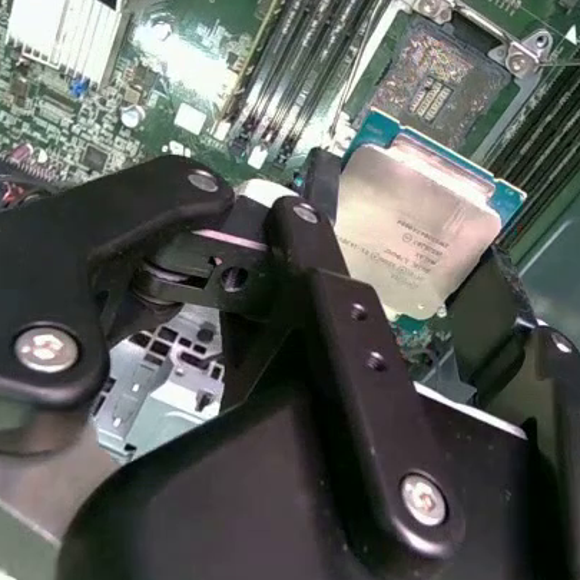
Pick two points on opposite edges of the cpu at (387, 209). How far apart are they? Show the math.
Real size ≈ 4.2 cm
Endpoints: (338, 181), (477, 262)
Apparent size = sqrt((477 - 338)^2 + (262 - 181)^2) = 161 px
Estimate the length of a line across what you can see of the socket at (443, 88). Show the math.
Real size ≈ 5.1 cm
Endpoints: (392, 59), (488, 113)
Apparent size = sqrt((488 - 392)^2 + (113 - 59)^2) = 110 px
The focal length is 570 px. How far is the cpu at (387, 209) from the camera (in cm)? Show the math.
Depth = focal length * real size / apparent size = 570 * 4.2 / 161 = 14.9 cm
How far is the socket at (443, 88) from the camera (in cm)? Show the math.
Depth = focal length * real size / apparent size = 570 * 5.1 / 110 = 26.4 cm
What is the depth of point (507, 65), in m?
0.251
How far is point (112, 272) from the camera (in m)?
0.083
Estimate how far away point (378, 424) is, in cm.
6.7
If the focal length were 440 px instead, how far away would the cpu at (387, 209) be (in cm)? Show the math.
Depth = focal length * real size / apparent size = 440 * 4.2 / 161 = 11.5 cm
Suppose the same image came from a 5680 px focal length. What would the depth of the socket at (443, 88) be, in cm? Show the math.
Depth = focal length * real size / apparent size = 5680 * 5.1 / 110 = 263.3 cm
